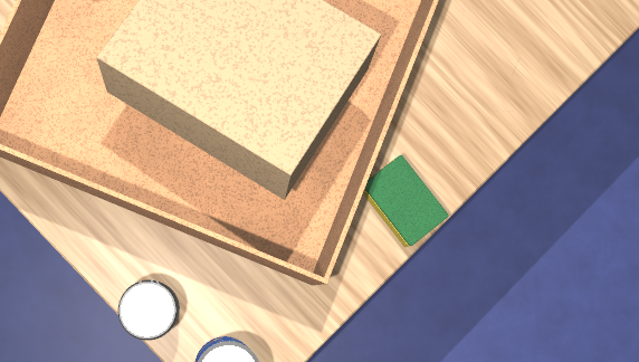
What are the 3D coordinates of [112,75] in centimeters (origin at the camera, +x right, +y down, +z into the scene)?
(-20.2, -10.3, 91.4)

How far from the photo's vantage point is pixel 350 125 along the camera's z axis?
1.096 m

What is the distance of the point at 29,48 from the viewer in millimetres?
1048

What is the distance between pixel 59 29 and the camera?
3.496ft

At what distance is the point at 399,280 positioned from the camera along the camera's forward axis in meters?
1.811

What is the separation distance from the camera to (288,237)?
1071 mm

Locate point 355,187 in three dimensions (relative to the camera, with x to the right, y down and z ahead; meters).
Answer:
(0.038, 0.007, 1.004)

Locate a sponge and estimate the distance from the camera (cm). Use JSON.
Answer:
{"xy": [403, 201], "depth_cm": 106.4}

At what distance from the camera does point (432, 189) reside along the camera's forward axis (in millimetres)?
1103

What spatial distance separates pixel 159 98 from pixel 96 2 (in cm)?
24.2

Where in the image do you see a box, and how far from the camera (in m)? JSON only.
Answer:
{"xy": [237, 60], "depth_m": 0.903}

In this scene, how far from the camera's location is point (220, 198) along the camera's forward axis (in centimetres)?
106.6

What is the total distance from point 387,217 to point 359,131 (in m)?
0.108

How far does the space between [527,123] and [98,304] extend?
93.8cm

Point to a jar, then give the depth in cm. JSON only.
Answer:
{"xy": [149, 310], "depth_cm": 94.3}

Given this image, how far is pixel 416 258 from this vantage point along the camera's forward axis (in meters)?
1.821
